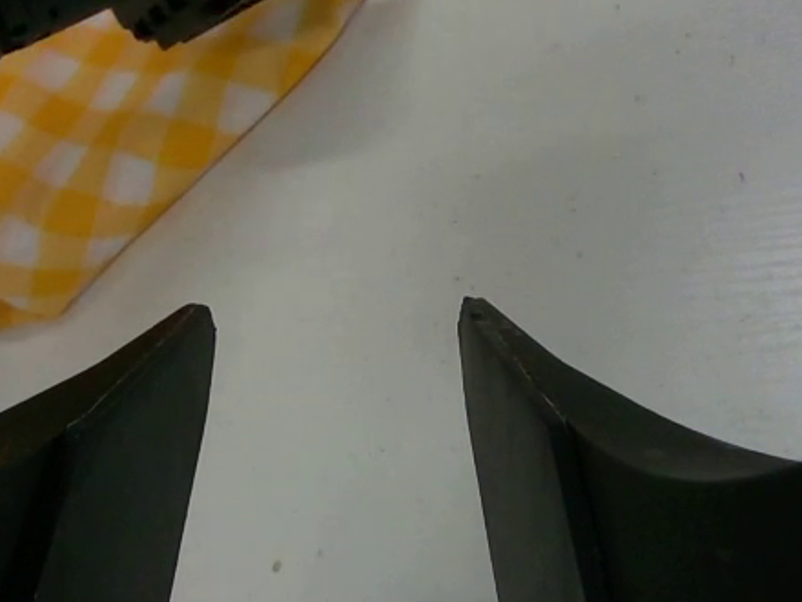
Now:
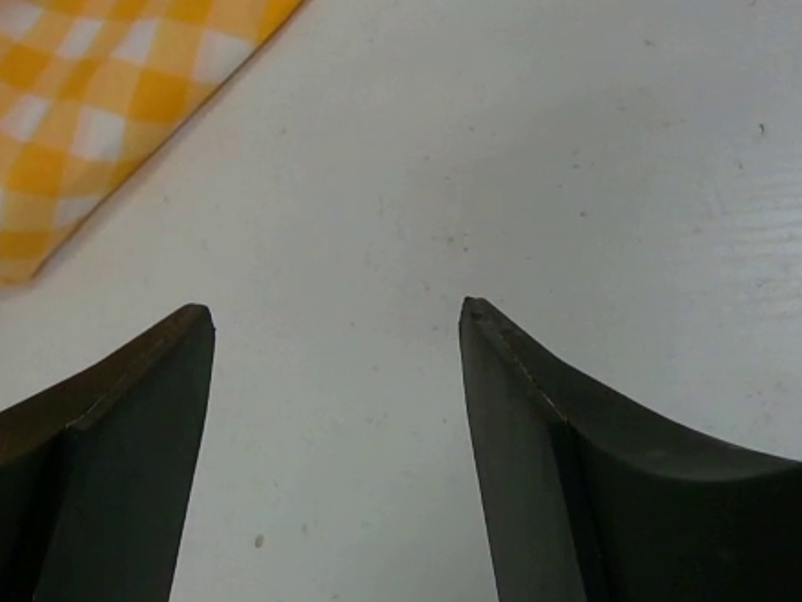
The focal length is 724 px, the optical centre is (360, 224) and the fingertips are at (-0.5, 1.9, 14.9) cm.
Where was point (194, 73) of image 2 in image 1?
[218, 123]
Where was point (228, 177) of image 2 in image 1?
[250, 220]
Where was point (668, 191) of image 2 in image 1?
[657, 234]
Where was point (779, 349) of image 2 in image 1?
[760, 379]
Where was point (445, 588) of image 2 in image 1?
out of view
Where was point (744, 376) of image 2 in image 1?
[729, 405]
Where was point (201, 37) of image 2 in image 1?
[226, 89]
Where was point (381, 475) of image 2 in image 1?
[392, 501]
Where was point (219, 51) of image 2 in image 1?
[243, 103]
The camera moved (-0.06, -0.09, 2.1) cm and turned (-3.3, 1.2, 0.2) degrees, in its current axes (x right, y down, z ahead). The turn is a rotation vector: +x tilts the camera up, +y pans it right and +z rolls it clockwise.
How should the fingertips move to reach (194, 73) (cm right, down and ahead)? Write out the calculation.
Same point in image 1: (218, 123)
Lens distortion: small
Corrected for the turn = (218, 123) rotated by (3.3, -1.2, -0.2) degrees = (200, 80)
Disparity in y = 80 - 73 = 7 px, too small to triangulate
Estimated depth ~ 34.5 cm
Right of the camera = (x - centre x) * depth / focal length = (194 - 360) * 34.5 / 724 = -7.9 cm
Down from the camera = (y - centre y) * depth / focal length = (73 - 224) * 34.5 / 724 = -7.2 cm
Offset = (right, down, depth) - fingertips = (-7.9, -7.2, 34.5) - (-0.5, 1.9, 14.9) = (-7.4, -9.1, 19.6) cm
Between the fingers? no
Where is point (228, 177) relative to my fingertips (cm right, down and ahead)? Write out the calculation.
Same point in image 1: (250, 220)
Lens distortion: small
Corrected for the turn = (250, 220) rotated by (3.3, -1.2, -0.2) degrees = (234, 179)
Disparity in x = 234 - 228 = 6 px, too small to triangulate
Estimated depth ~ 33.5 cm
Right of the camera = (x - centre x) * depth / focal length = (228 - 360) * 33.5 / 724 = -6.1 cm
Down from the camera = (y - centre y) * depth / focal length = (177 - 224) * 33.5 / 724 = -2.2 cm
Offset = (right, down, depth) - fingertips = (-6.1, -2.2, 33.5) - (-0.5, 1.9, 14.9) = (-5.6, -4.1, 18.6) cm
Between the fingers? no
